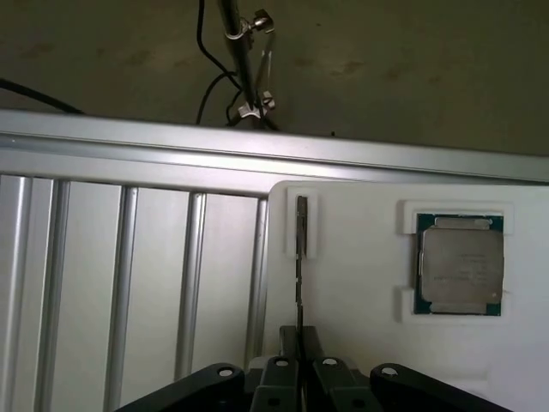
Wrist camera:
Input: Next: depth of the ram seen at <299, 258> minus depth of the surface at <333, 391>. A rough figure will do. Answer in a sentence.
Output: Depth-wise, the ram seen at <299, 258> exceeds the surface at <333, 391> by 86 mm.
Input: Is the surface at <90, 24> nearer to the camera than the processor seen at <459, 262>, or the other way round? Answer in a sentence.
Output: Of the processor seen at <459, 262> and the surface at <90, 24>, the camera is closer to the processor seen at <459, 262>.
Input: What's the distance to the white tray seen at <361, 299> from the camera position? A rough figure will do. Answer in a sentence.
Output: The depth of the white tray seen at <361, 299> is 180 mm.
